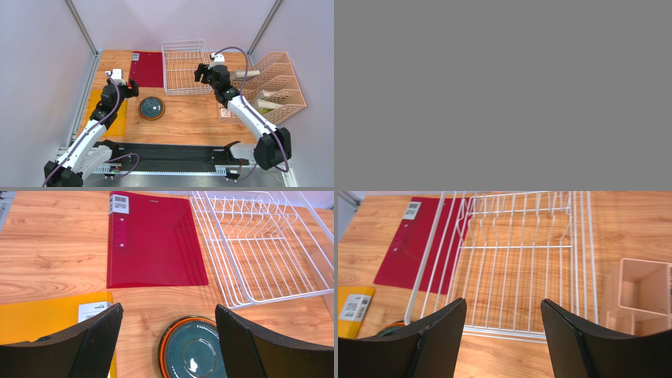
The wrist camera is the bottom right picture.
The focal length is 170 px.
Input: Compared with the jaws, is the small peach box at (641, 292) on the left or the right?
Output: Right.
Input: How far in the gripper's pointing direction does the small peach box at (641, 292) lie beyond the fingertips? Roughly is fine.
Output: 0.11 m.
